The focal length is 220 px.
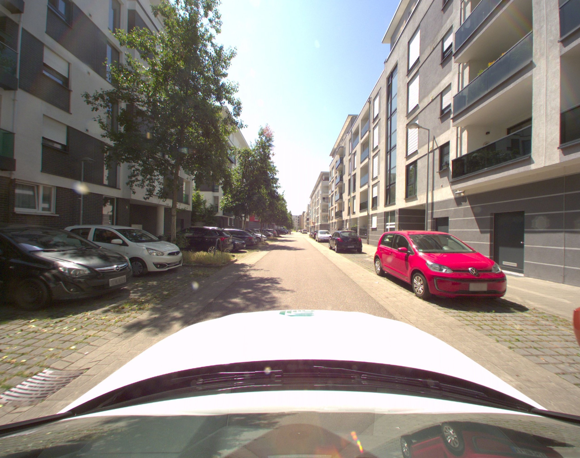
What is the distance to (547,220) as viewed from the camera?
21.2ft

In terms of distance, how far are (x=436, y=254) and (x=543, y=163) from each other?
15.5 feet

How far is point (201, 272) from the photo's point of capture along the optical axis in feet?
23.8

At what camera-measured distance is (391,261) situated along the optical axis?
6110 millimetres

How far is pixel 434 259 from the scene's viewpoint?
180 inches

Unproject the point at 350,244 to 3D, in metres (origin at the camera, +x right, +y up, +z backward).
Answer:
(3.61, -1.03, -13.87)

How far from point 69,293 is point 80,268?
1.55ft

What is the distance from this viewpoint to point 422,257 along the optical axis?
4812 millimetres

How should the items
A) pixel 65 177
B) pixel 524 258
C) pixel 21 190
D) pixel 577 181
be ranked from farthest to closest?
pixel 65 177, pixel 21 190, pixel 524 258, pixel 577 181

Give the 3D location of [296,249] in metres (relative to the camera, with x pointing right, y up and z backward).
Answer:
(0.17, -1.65, -17.10)

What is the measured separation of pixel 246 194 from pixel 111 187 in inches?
391

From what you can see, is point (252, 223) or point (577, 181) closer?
point (577, 181)

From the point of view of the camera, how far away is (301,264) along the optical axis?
9300 millimetres

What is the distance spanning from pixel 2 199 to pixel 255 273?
952 cm

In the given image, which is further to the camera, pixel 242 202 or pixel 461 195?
pixel 242 202

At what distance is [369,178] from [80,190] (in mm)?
21767

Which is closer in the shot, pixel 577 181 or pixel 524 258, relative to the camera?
pixel 577 181

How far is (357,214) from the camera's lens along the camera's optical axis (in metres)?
26.1

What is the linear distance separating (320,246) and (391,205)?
6624mm

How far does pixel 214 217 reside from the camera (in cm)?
2881

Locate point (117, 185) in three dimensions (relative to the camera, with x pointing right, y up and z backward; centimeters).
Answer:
(-1049, 250, -1288)

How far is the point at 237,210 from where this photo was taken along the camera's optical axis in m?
23.6

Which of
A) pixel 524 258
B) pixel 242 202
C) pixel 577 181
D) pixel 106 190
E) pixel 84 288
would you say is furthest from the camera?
pixel 242 202
